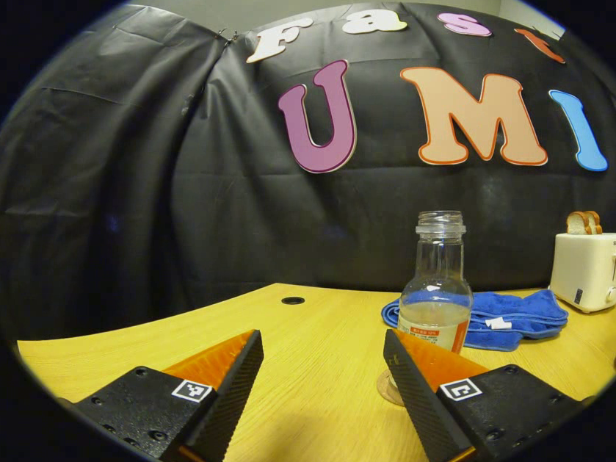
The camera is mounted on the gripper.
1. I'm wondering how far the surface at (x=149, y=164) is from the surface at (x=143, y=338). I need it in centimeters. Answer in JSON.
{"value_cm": 66.3}
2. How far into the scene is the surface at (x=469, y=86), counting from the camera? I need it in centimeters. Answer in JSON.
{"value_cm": 36.5}
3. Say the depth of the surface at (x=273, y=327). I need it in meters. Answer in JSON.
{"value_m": 0.377}
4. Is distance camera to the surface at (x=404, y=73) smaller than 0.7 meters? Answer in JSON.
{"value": true}
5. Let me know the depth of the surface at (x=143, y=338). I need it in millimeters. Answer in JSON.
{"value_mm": 285}
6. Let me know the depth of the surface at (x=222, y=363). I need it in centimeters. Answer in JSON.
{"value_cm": 9.7}
